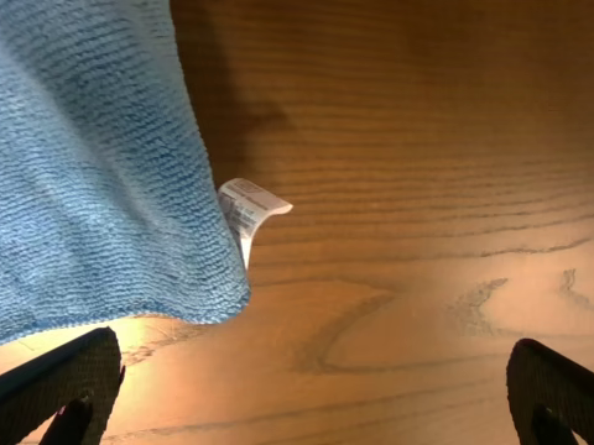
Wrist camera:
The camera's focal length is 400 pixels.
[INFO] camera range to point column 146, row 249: 14.4 centimeters.
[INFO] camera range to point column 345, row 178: 17.6 centimeters.
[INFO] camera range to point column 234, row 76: 14.9 centimeters.
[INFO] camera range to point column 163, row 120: 12.5 centimeters.
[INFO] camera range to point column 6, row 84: 12.4 centimeters.
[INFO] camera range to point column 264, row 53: 14.9 centimeters.
